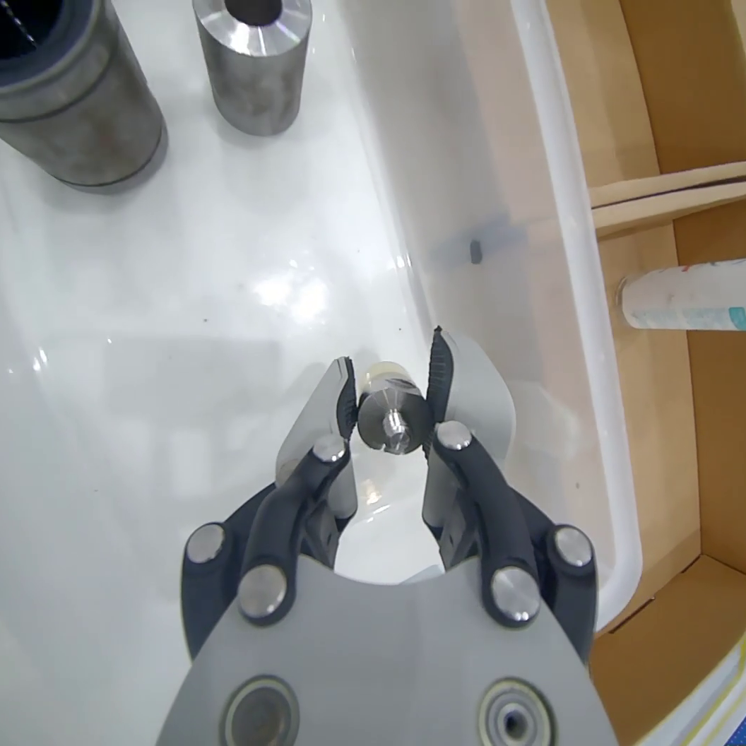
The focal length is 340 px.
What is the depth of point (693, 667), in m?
0.22
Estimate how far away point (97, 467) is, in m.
0.14
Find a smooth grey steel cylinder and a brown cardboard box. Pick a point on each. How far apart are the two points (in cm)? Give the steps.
Smooth grey steel cylinder: pixel (253, 65), depth: about 11.0 cm
Brown cardboard box: pixel (735, 423), depth: about 25.0 cm
Offset in the image plane: about 35.3 cm
Depth offset = 25.0 - 11.0 = 14.0 cm
Straight-line distance = sqrt(offset in the image plane^2 + depth offset^2) = sqrt(35.3^2 + 14.0^2) = 38.0 cm
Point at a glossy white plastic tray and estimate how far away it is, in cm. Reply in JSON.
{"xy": [571, 281], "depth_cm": 9.9}
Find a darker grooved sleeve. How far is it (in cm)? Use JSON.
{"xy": [55, 106], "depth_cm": 8.2}
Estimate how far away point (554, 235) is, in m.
0.10
